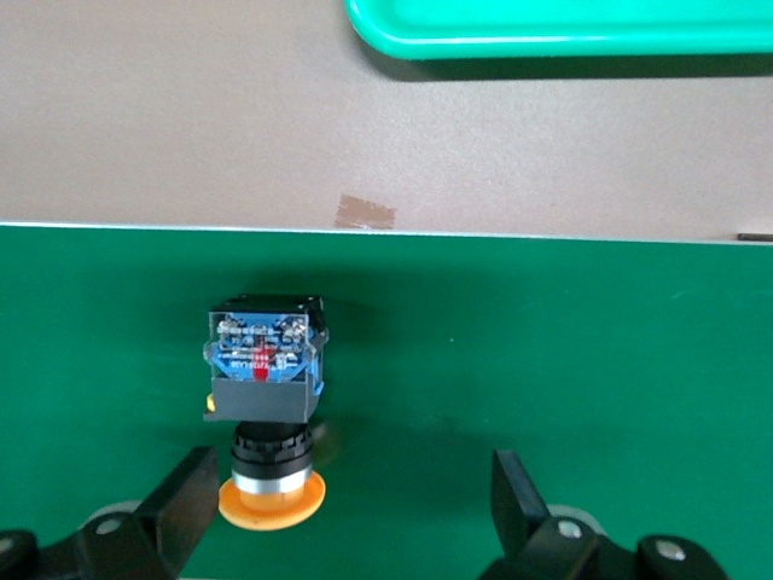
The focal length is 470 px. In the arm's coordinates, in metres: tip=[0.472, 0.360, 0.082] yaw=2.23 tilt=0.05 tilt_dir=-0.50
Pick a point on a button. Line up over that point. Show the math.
Button: at (266, 386)
Where the gripper would land: (363, 438)
Offset right in the image ~ -0.029 m
Offset up in the image ~ 0.031 m
Image right, in the arm's axes = (cos(yaw), sin(yaw)) = (cos(2.23), sin(2.23)) = (-0.612, 0.790)
Image up, in the arm's axes = (-sin(yaw), cos(yaw)) = (-0.790, -0.612)
Move = offset right * image right + offset up * image up = -0.029 * (-0.612, 0.790) + 0.031 * (-0.790, -0.612) = (-0.007, -0.042) m
New position = tip + move = (0.472, 0.360) + (-0.007, -0.042) = (0.465, 0.318) m
Distance to move = sqrt((-0.007)**2 + (-0.042)**2) = 0.043 m
Lined up to begin with (within 0.02 m)? 0.043 >= 0.02, so no
